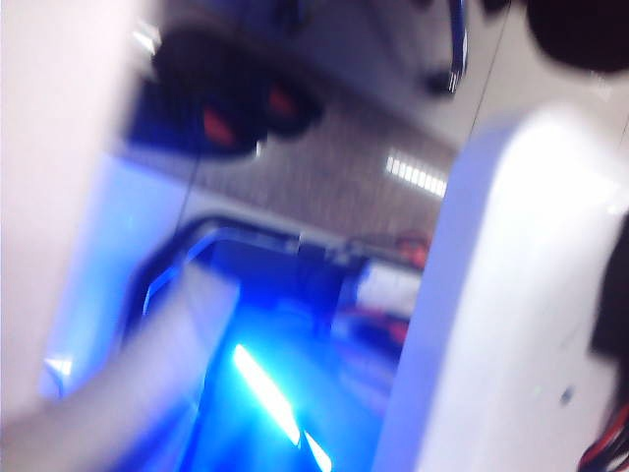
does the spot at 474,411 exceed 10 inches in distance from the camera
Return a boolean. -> false
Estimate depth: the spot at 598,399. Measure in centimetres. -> That's 17.2 centimetres.
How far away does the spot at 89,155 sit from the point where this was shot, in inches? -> Somewhere near 3.1 inches.
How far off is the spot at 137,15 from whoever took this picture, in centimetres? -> I'd say 7.8 centimetres.
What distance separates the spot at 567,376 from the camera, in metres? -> It's about 0.162 metres away.
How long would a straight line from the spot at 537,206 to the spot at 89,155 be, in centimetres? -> 12.9 centimetres or so.
